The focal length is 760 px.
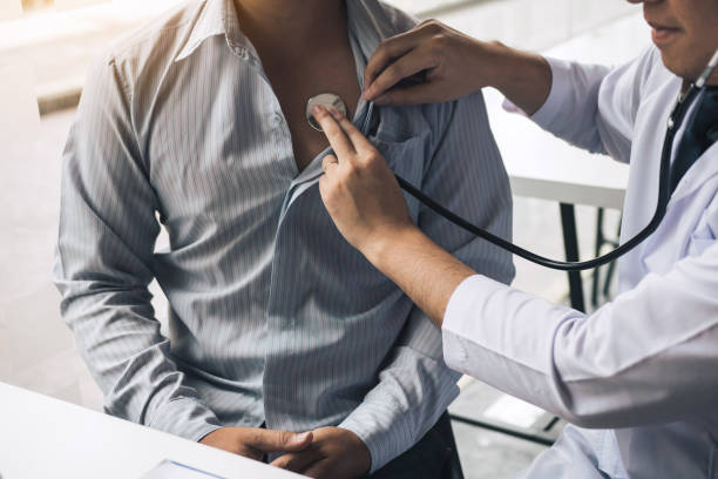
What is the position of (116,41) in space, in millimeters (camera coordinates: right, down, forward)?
(-353, -288, 1105)

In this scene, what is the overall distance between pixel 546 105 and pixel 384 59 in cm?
45

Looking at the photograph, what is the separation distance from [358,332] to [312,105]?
34 cm

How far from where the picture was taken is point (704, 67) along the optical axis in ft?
3.02

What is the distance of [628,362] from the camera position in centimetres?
82

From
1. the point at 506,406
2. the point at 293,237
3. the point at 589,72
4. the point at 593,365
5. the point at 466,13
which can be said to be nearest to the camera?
the point at 593,365

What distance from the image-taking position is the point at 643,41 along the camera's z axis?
2.70m

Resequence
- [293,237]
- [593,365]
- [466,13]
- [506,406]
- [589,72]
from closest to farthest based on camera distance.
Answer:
[593,365] < [293,237] < [589,72] < [506,406] < [466,13]

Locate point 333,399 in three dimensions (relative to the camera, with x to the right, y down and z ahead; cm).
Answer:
(-4, 24, 115)

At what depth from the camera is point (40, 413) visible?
839 mm

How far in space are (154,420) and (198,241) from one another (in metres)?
0.26

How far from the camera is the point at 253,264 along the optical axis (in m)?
1.12

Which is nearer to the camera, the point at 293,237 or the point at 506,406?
the point at 293,237

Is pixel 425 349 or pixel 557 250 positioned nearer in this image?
pixel 425 349

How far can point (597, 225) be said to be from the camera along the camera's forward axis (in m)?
2.71

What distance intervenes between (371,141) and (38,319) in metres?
0.87

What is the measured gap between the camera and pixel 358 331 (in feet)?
3.71

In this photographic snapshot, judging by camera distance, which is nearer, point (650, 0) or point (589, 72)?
point (650, 0)

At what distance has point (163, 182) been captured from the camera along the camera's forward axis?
1.10 metres

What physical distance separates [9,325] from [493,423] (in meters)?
1.33

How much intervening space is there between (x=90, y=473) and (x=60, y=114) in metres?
0.92

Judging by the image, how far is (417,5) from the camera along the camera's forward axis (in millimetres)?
2564

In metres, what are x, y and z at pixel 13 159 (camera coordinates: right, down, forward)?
(-0.63, -0.15, 1.39)
